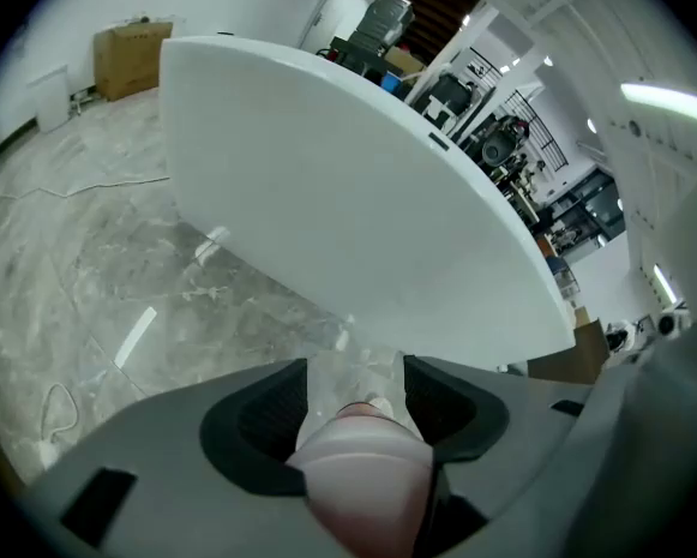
what's the gap in depth from the bathtub at 355,190 to pixel 188,275
(a) 17.8 in
(b) 11.9 in
(c) 5.3 in
(d) 8.0 in
d
What's the distance to pixel 370,150 from the camera position?
(a) 8.2 in
(b) 3.8 in
(c) 17.6 in
a
Estimate the distance between the camera and pixel 355,388.
(a) 10.3 in
(b) 21.9 in
b
